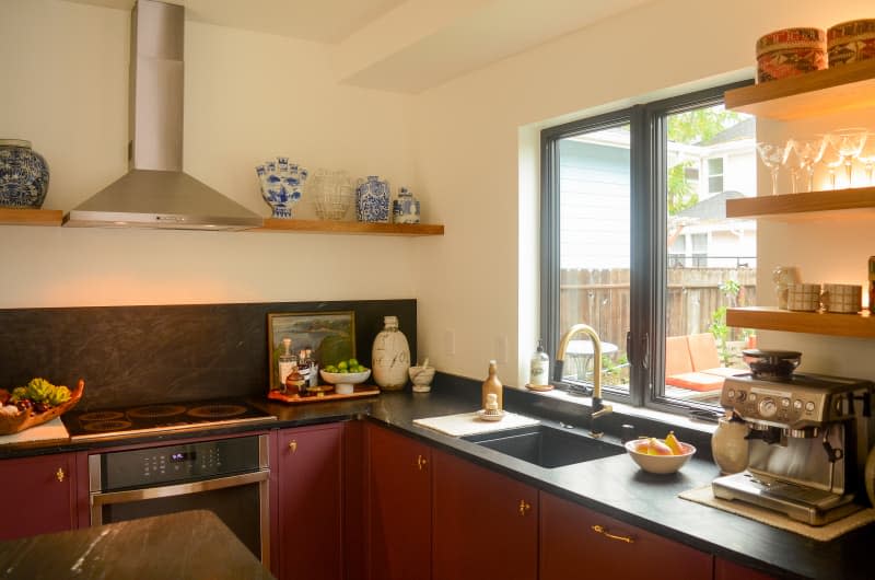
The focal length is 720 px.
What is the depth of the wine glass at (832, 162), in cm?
181.7
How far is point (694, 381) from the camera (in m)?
2.49
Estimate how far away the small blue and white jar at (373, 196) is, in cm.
349.8
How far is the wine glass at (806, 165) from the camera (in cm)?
186.0
